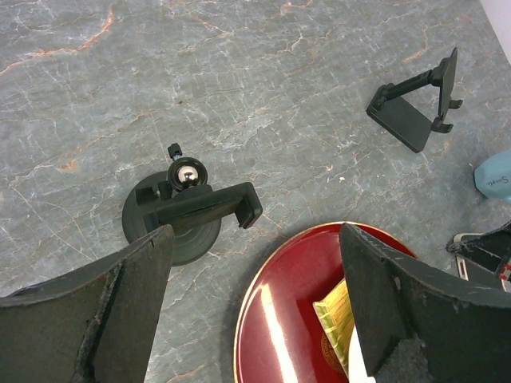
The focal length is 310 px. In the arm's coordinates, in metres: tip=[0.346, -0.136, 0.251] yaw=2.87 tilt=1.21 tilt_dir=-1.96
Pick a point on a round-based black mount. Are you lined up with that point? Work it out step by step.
Round-based black mount: at (192, 243)
Spot straight below the gripper: (202, 268)
Gap right in the picture ≈ -0.014 m
Gap up in the picture ≈ 0.025 m
Picture right, in the arm's axes = (cos(yaw), sin(yaw)) = (cos(2.87), sin(2.87)) = (-0.963, 0.268)
Picture up, in the arm's axes = (-sin(yaw), cos(yaw)) = (-0.268, -0.963)
Move = gap right × picture right + gap up × picture up = -0.014 × (-0.963, 0.268) + 0.025 × (-0.268, -0.963) = (0.007, -0.028) m
Goal = tip + move = (0.346, -0.136) + (0.007, -0.028) = (0.353, -0.164) m
Distance to move = √(0.007² + (-0.028)²) = 0.029 m
Lined up (within 0.02 m)? 0.029 ≥ 0.02, so no
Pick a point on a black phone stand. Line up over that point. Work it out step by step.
Black phone stand: at (389, 109)
Spot straight below the gripper: (202, 268)
Gap right in the picture ≈ 0.288 m
Gap up in the picture ≈ 0.255 m
Picture right, in the arm's axes = (cos(yaw), sin(yaw)) = (cos(2.87), sin(2.87)) = (-0.963, 0.268)
Picture up, in the arm's axes = (-sin(yaw), cos(yaw)) = (-0.268, -0.963)
Move = gap right × picture right + gap up × picture up = 0.288 × (-0.963, 0.268) + 0.255 × (-0.268, -0.963) = (-0.346, -0.168) m
Goal = tip + move = (0.346, -0.136) + (-0.346, -0.168) = (0.000, -0.304) m
Distance to move = √((-0.346)² + (-0.168)²) = 0.385 m
Lined up to begin with (within 0.02 m)? 0.385 ≥ 0.02, so no
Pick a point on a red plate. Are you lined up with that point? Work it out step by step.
Red plate: at (281, 343)
Spot straight below the gripper: (202, 268)
Gap right in the picture ≈ 0.095 m
Gap up in the picture ≈ -0.086 m
Picture right, in the arm's axes = (cos(yaw), sin(yaw)) = (cos(2.87), sin(2.87)) = (-0.963, 0.268)
Picture up, in the arm's axes = (-sin(yaw), cos(yaw)) = (-0.268, -0.963)
Move = gap right × picture right + gap up × picture up = 0.095 × (-0.963, 0.268) + (-0.086) × (-0.268, -0.963) = (-0.068, 0.108) m
Goal = tip + move = (0.346, -0.136) + (-0.068, 0.108) = (0.278, -0.028) m
Distance to move = √((-0.068)² + 0.108²) = 0.128 m
Lined up (within 0.02 m)? 0.128 ≥ 0.02, so no
